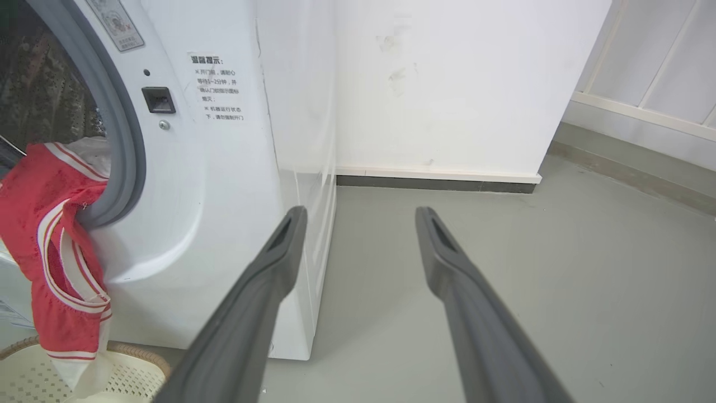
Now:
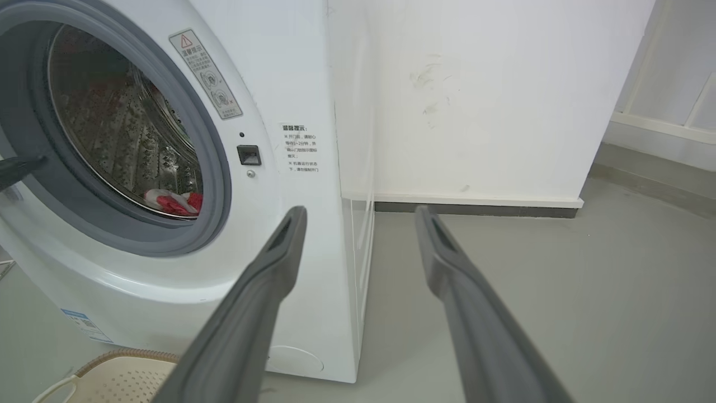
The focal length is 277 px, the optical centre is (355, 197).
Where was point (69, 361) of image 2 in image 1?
out of view
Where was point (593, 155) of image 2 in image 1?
[553, 131]
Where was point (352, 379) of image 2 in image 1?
[306, 356]
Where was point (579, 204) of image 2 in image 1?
[537, 179]
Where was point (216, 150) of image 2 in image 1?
[117, 94]
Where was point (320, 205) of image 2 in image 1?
[250, 164]
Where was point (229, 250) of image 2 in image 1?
[152, 221]
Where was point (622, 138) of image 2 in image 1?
[580, 118]
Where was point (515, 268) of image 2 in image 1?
[474, 242]
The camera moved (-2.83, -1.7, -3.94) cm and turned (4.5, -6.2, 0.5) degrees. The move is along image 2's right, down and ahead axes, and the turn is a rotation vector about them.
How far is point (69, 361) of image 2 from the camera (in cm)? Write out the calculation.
Same point in image 1: out of view, so can't triangulate
Depth ≈ 57.5 cm
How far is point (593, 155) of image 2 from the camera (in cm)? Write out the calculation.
Same point in image 1: (553, 131)
Lens distortion: small
Without the rotation = (553, 131) rotated by (-4.5, 6.2, -0.5) degrees = (598, 147)
Shift in y = 147 − 155 = -8 px, too small to triangulate
Depth ≈ 79.8 cm
